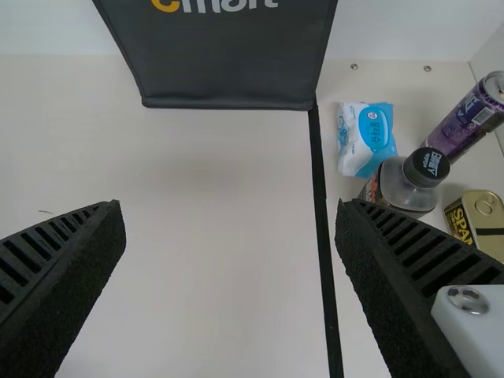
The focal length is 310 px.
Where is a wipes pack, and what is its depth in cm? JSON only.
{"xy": [366, 141], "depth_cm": 45.7}
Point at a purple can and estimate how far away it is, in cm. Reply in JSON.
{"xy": [478, 114], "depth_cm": 39.5}
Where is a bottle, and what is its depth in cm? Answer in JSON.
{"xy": [403, 185], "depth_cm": 33.5}
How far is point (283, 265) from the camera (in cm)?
43.1
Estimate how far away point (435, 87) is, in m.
0.58
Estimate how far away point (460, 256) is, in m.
0.08
